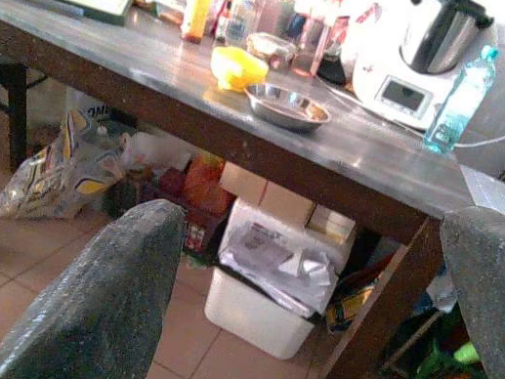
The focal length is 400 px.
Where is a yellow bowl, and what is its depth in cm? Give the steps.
Pixel: (236, 68)
Edge pixels: (212, 69), (268, 69)
Span in the image = 268 − 212 = 56 px
Physical span ≈ 10.3 cm
Distance = focal length × physical span / span in the image = 400 × 10.3 / 56 = 73.6 cm
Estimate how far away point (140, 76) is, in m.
0.66
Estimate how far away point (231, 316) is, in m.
1.15
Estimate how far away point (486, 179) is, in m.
0.84
